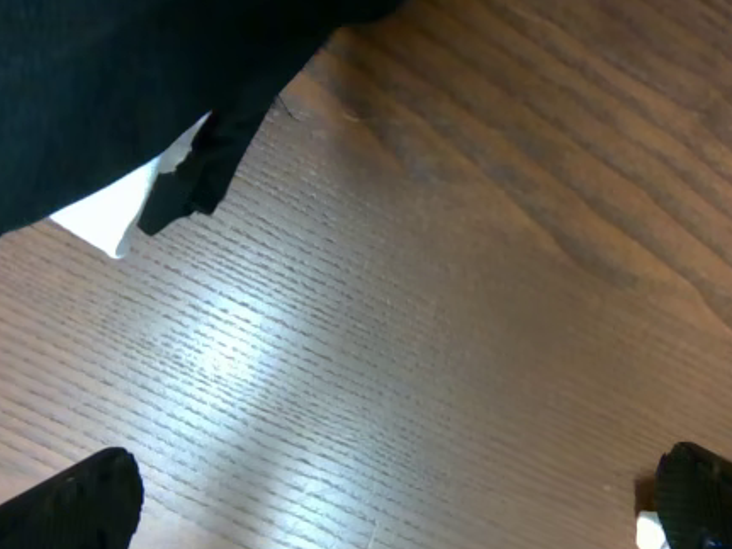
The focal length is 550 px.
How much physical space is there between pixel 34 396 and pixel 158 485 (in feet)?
0.205

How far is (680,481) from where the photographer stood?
3.33 inches

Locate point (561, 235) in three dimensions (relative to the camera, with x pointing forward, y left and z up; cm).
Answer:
(21.1, -7.7, 1.5)

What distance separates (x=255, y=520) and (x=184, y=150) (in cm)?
17.2

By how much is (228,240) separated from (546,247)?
0.123 metres

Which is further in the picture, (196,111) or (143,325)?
(143,325)

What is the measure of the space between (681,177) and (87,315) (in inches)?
9.36

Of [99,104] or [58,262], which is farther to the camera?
[58,262]

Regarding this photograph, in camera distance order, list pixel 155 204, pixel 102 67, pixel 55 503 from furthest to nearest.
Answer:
pixel 155 204 > pixel 102 67 > pixel 55 503

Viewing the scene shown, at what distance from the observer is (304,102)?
20.1cm

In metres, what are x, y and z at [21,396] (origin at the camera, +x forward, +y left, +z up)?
(0.232, 0.141, -0.050)

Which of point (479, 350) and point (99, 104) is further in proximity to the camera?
point (479, 350)

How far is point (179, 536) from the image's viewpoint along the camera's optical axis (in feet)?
0.817

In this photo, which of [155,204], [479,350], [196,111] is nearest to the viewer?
[196,111]

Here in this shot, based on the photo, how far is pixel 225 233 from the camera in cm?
21.4

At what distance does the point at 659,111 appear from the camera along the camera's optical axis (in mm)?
199

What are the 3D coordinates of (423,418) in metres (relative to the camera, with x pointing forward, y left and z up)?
(0.233, -0.025, -0.061)

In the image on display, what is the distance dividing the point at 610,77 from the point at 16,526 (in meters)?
0.210

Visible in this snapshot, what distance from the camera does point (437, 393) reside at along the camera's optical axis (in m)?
0.230

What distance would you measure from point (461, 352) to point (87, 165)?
0.500 ft

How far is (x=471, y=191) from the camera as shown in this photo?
20.8cm

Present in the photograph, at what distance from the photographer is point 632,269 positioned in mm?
214

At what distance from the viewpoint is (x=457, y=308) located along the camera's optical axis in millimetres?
220
